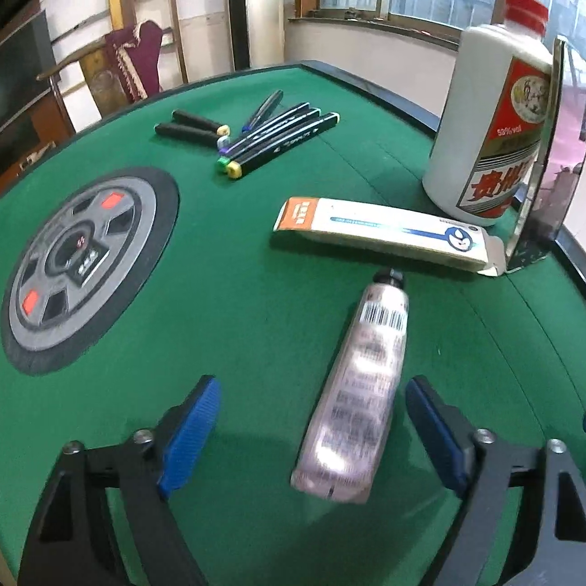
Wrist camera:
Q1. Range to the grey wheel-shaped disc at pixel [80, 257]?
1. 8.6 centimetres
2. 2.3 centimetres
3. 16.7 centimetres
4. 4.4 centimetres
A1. 3. 16.7 centimetres

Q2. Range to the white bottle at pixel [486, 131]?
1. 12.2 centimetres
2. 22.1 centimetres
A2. 1. 12.2 centimetres

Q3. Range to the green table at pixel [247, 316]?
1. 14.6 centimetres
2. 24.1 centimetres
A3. 1. 14.6 centimetres

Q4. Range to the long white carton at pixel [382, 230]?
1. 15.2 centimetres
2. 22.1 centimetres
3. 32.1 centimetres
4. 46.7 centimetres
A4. 1. 15.2 centimetres

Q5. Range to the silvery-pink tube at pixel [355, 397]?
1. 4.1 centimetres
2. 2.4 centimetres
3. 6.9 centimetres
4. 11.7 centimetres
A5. 4. 11.7 centimetres

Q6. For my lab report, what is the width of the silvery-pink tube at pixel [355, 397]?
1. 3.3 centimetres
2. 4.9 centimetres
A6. 1. 3.3 centimetres

